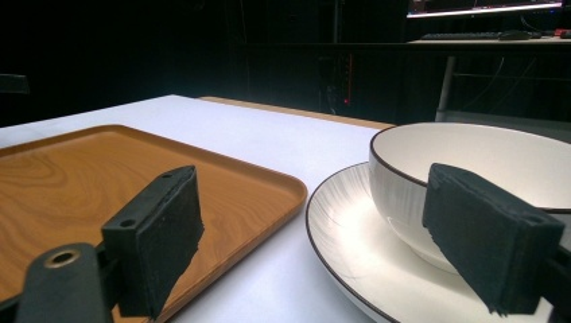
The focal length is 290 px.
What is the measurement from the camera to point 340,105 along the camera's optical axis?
7.038 feet

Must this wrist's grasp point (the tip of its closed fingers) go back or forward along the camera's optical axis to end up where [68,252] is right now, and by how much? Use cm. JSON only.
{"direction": "back", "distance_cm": 5.5}

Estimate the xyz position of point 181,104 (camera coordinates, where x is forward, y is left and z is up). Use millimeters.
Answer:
(619, 220, 121)

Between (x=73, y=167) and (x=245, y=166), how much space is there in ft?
0.664

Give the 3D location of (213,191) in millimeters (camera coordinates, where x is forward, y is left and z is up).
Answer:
(270, 66, -28)

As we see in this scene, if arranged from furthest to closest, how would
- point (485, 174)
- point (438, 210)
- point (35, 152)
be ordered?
point (35, 152) → point (485, 174) → point (438, 210)

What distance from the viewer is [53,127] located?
49.2 cm

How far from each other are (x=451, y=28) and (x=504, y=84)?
1.270ft

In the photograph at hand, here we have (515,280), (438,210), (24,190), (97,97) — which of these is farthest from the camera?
(97,97)

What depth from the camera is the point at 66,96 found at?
95.2 cm

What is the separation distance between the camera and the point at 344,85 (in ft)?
6.899

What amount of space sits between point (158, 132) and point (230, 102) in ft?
0.918

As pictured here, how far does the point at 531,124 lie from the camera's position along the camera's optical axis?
4.433ft

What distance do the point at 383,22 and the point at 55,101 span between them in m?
1.600

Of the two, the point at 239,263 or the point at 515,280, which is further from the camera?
the point at 239,263

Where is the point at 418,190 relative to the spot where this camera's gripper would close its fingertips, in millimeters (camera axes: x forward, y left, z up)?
(21, -52, -7)

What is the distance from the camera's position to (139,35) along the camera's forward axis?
1.109m

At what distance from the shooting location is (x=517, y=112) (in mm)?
1479

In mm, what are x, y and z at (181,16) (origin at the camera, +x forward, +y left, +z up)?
(1251, 446, 622)

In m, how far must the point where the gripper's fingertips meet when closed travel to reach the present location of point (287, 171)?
0.198

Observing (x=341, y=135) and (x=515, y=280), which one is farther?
(x=341, y=135)

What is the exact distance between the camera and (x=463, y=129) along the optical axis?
20.5 centimetres

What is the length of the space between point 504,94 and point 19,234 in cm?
186.8

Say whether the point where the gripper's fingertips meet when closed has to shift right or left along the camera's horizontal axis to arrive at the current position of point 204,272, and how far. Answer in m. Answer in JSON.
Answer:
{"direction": "left", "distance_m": 0.058}

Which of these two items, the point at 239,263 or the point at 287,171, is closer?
the point at 239,263

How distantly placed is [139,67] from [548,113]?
73.16 inches

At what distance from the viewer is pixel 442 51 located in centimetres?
100.1
